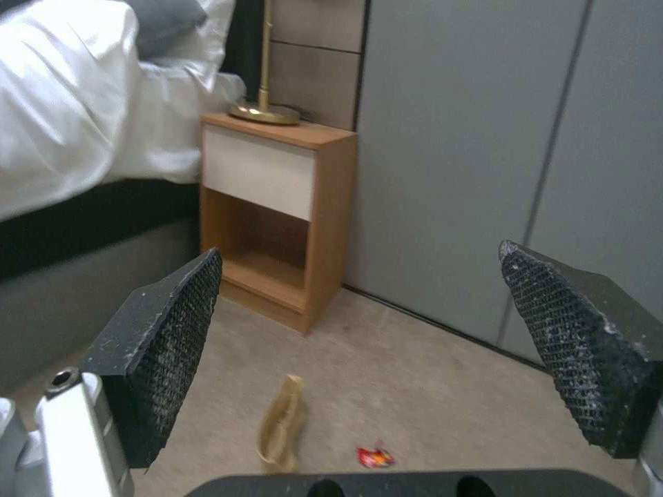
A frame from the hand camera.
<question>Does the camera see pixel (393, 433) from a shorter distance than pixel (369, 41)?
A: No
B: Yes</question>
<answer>B: Yes</answer>
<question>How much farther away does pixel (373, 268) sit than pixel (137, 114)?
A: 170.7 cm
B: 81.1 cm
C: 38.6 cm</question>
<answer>C: 38.6 cm</answer>
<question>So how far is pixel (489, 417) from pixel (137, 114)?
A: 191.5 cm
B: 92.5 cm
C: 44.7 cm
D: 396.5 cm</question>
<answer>B: 92.5 cm</answer>
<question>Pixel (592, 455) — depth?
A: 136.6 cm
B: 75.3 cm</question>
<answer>B: 75.3 cm</answer>
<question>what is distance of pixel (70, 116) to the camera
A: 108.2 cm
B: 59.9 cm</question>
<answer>B: 59.9 cm</answer>
